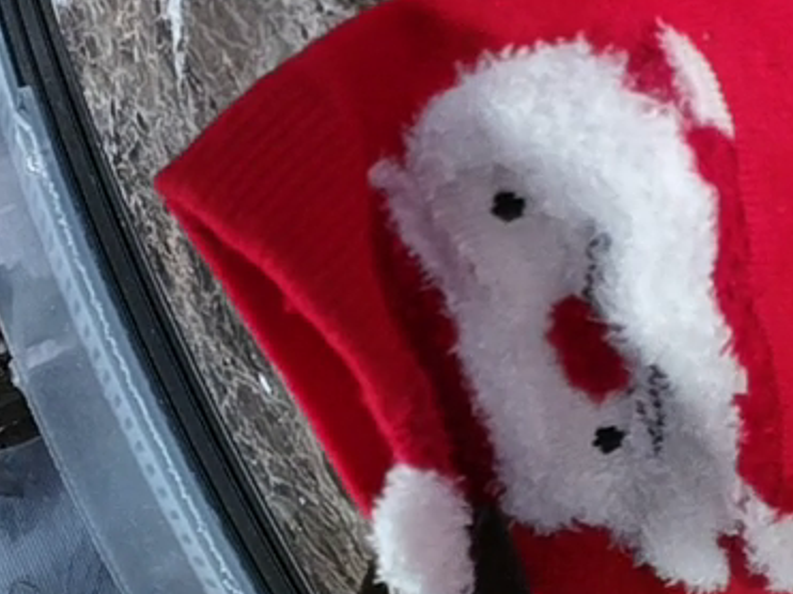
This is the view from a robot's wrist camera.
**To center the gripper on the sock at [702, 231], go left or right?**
The answer is right.

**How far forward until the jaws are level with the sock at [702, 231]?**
Estimated 0.7 centimetres.

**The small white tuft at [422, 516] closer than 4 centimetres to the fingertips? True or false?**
True.

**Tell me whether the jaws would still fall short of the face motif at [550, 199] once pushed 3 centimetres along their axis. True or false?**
False.

